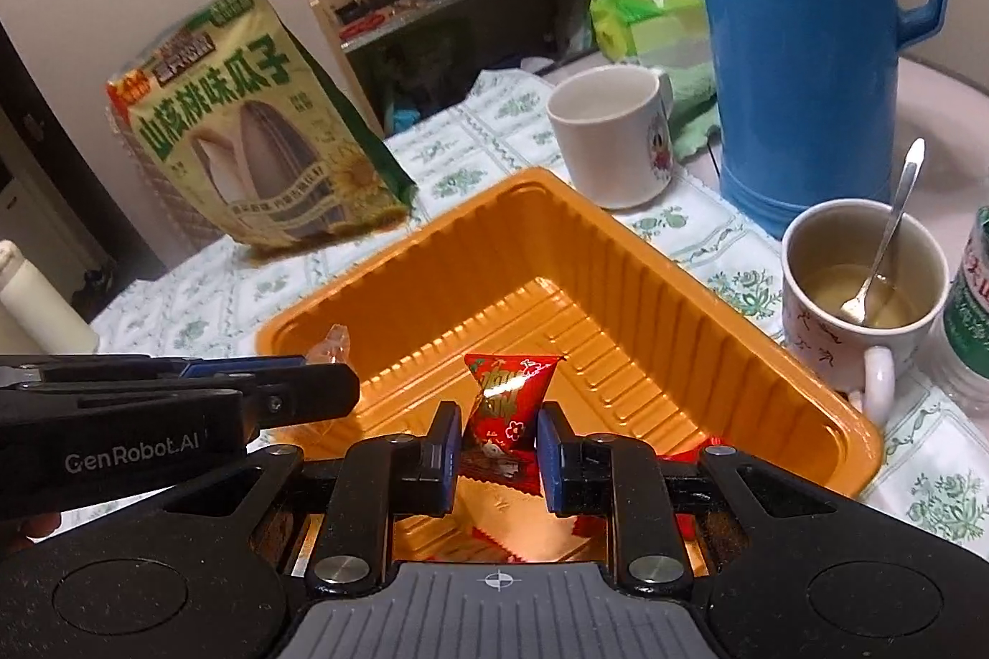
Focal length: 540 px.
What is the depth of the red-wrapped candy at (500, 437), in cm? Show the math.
Actual size ≈ 3.5 cm
Opposite edges: (493, 483), (514, 355)
Size in the image = √((514 − 493)² + (483 − 355)²) = 130 px
Distance = focal length × actual size ÷ size in the image = 540 × 3.5 ÷ 130 = 14.5 cm
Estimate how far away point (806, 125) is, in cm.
26.1
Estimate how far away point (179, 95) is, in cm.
36.2
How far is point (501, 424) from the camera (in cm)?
13.3
